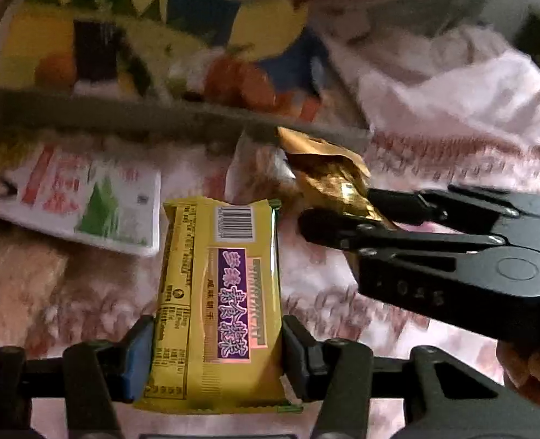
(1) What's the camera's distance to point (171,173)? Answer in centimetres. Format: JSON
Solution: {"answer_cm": 29.0}
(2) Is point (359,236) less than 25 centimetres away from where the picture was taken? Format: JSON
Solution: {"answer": true}
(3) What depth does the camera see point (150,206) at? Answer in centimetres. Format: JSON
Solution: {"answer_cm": 25.6}
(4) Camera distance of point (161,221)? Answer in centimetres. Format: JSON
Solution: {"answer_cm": 25.9}
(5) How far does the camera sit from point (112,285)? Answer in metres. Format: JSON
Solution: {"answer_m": 0.222}
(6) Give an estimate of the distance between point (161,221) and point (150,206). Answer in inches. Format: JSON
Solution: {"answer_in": 0.5}
